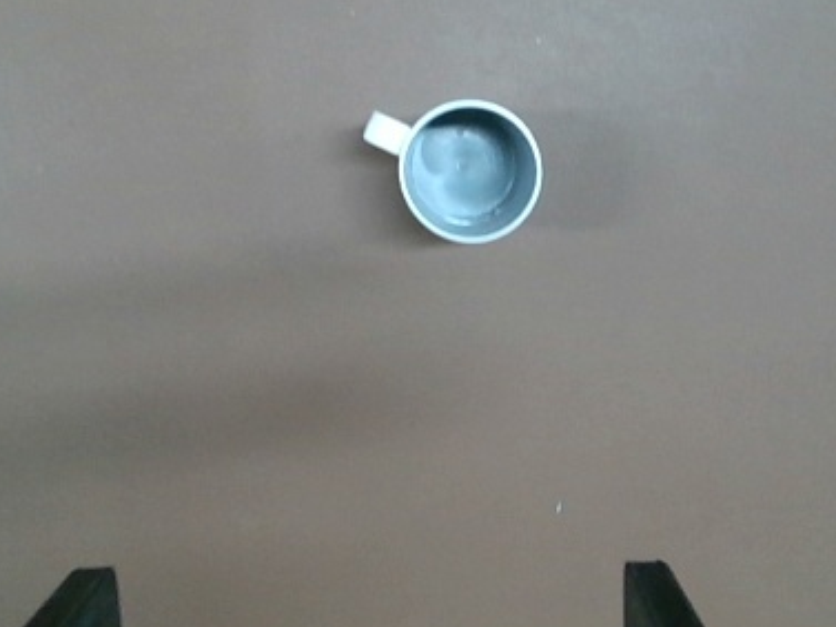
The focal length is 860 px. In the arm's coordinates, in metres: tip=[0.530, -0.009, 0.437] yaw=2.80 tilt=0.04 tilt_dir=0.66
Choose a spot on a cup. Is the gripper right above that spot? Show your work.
Cup: at (466, 160)
Going straight down, the gripper lands at: (423, 255)
Error right in the picture ≈ 0.031 m
Error up in the picture ≈ 0.066 m
Picture right, in the arm's axes = (cos(yaw), sin(yaw)) = (cos(2.80), sin(2.80)) = (-0.942, 0.335)
Picture up, in the arm's axes = (-sin(yaw), cos(yaw)) = (-0.335, -0.942)
Move = error right × picture right + error up × picture up = 0.031 × (-0.942, 0.335) + 0.066 × (-0.335, -0.942) = (-0.051, -0.052) m
New position = tip + move = (0.530, -0.009) + (-0.051, -0.052) = (0.479, -0.061) m
Length of the move = √((-0.051)² + (-0.052)²) = 0.073 m
Lined up (within 0.02 m)? 0.073 ≥ 0.02, so no
